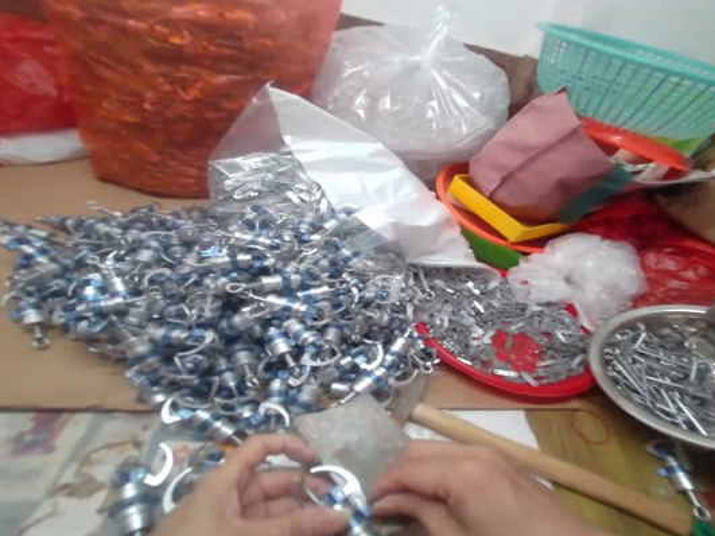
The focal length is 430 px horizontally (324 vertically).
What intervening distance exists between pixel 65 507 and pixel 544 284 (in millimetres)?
494

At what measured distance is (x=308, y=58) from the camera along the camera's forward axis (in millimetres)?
506

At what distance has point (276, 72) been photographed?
0.482 metres

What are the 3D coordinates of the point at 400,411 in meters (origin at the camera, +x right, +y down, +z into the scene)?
(0.038, 0.161, 0.362)

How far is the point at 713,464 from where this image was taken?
0.372 meters

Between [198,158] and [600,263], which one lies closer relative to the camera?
[600,263]

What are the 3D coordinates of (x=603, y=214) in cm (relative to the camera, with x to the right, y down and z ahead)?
(33.0, -9.6, 53.6)

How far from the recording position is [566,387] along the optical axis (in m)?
0.409

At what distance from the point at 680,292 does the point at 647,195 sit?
0.567 feet

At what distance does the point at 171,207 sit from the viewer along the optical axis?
1.853 ft

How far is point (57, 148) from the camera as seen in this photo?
62.5 centimetres

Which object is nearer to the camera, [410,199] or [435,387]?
[435,387]

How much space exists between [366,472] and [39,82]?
67.8 centimetres

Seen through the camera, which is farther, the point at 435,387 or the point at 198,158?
the point at 198,158

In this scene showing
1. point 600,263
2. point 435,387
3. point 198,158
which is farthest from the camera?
point 198,158

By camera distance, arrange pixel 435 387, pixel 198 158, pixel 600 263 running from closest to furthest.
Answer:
pixel 435 387, pixel 600 263, pixel 198 158

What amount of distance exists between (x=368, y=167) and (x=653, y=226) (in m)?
0.397

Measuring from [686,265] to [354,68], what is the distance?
53.6 cm

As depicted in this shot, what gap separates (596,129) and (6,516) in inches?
26.19

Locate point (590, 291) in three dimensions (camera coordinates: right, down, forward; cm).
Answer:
(28.0, 3.7, 48.3)

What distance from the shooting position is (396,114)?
0.510 m

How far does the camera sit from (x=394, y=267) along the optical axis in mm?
480

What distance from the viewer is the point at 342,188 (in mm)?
503
